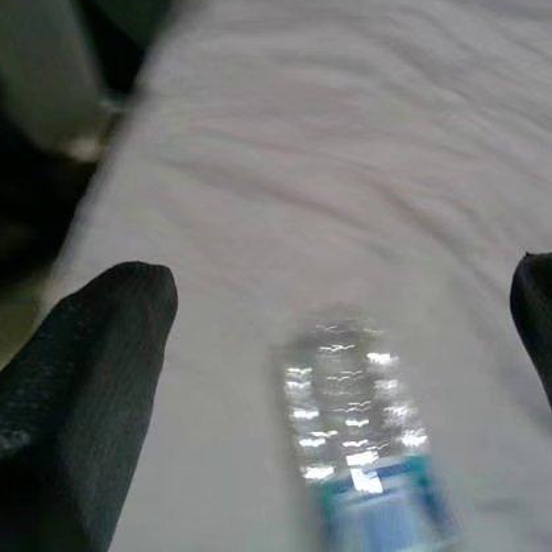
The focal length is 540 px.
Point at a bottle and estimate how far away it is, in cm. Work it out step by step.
Location: (365, 448)
Edge pixels: (295, 462), (421, 426)
Apparent size = √((421 - 295)² + (462 - 426)²) = 131 px
True size ≈ 6.2 cm
Distance = focal length × true size / apparent size = 540 × 6.2 / 131 = 25.6 cm
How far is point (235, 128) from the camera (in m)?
0.396
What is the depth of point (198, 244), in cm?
33.6
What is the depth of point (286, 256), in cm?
32.6
